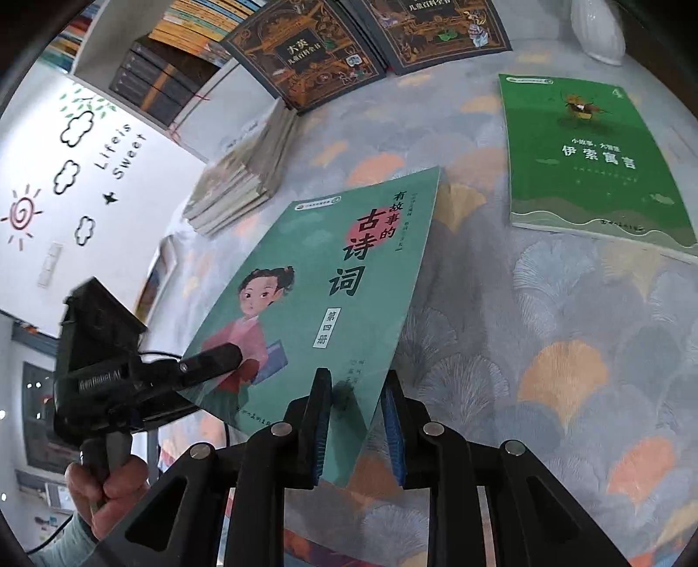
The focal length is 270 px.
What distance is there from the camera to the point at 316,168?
0.29 m

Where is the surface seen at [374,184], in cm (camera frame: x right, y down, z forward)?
(2.0, -11.2, 22.5)

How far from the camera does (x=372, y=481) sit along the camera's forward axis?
15.0cm

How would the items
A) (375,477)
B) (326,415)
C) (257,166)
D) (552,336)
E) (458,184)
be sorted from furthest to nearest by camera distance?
(257,166), (458,184), (375,477), (552,336), (326,415)

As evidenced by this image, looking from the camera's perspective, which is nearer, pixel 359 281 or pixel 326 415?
pixel 326 415

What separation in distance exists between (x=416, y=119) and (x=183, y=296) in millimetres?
423

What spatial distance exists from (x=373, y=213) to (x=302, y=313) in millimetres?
93

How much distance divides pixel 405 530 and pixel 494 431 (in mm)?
86

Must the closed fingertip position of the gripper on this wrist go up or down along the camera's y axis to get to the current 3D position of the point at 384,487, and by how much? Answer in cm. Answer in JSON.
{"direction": "down", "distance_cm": 7.8}

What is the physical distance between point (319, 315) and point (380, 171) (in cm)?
15.9

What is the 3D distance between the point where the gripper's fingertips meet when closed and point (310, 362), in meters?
0.03

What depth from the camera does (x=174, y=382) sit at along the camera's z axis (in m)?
0.13

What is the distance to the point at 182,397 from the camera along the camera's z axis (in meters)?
0.18

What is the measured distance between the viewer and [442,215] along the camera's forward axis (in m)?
0.18

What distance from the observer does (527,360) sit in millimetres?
126

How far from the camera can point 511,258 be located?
14.7 centimetres

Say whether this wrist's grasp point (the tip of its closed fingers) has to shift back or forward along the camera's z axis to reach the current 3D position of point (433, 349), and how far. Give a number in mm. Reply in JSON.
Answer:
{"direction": "forward", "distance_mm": 30}

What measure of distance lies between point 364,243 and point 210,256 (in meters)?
0.29

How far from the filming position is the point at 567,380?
0.11 m

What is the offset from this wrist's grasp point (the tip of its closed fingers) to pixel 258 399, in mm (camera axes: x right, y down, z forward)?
(-54, 15, 11)

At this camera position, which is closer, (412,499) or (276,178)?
(412,499)

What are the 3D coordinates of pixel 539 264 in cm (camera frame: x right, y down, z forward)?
(11.5, -2.7, 13.5)

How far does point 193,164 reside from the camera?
1.51 m

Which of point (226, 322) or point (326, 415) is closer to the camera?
point (326, 415)

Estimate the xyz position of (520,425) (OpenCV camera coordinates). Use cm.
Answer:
(9.3, 6.4, 11.7)

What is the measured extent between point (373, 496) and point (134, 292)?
5.346 feet

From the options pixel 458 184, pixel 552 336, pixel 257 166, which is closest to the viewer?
pixel 552 336
